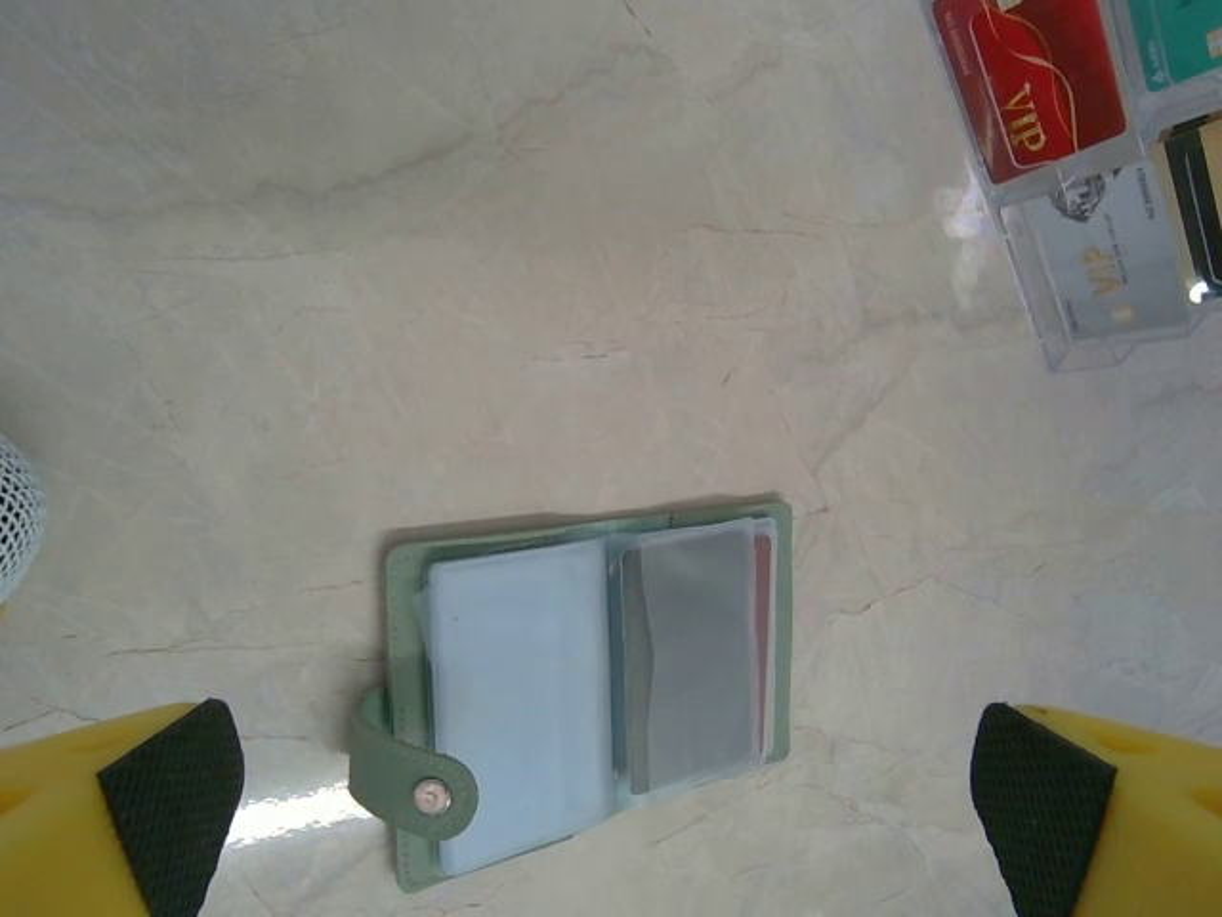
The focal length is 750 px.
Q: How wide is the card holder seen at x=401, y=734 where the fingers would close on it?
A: 9.8 cm
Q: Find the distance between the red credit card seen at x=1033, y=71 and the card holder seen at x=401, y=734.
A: 36.3 cm
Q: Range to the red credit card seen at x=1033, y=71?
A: 32.1 cm
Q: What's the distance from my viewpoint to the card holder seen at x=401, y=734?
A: 21.4 cm
